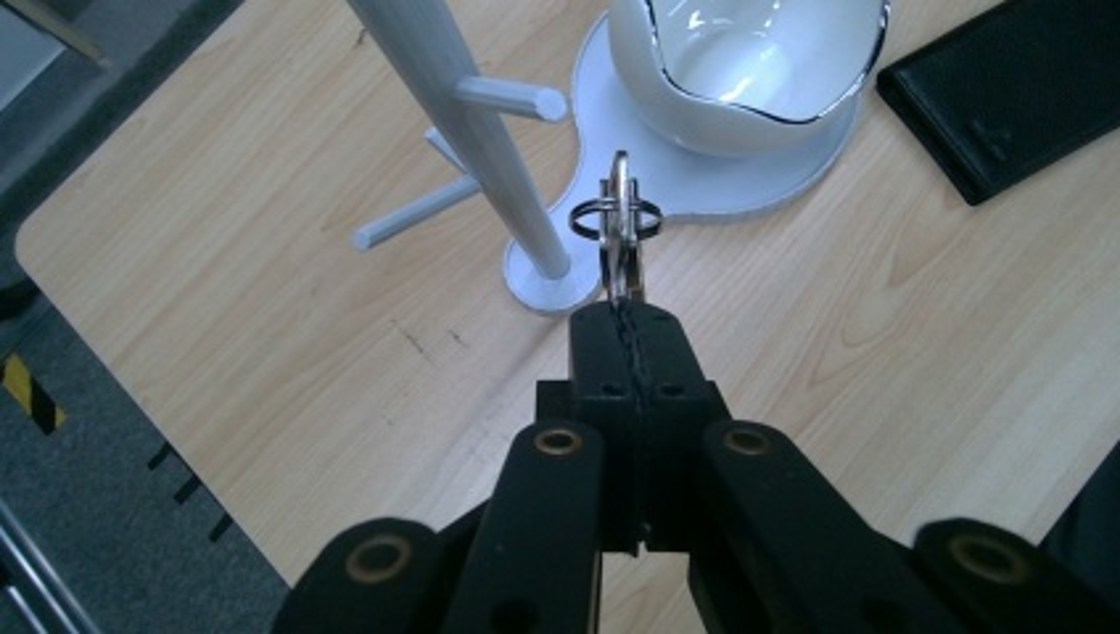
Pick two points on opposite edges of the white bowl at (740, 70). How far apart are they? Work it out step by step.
True size ~ 11.4 cm
Edges: (622, 77), (865, 77)
Apparent size = 865 - 622 = 243 px
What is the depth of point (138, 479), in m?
1.00
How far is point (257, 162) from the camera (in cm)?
38.5
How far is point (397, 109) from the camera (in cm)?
38.0
